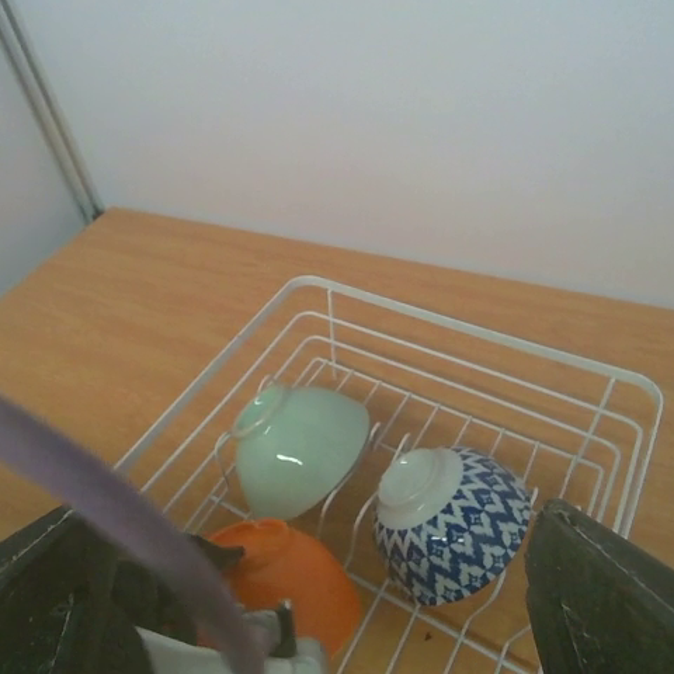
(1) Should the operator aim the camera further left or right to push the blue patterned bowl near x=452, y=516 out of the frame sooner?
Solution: left
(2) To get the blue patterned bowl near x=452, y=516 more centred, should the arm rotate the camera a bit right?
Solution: yes
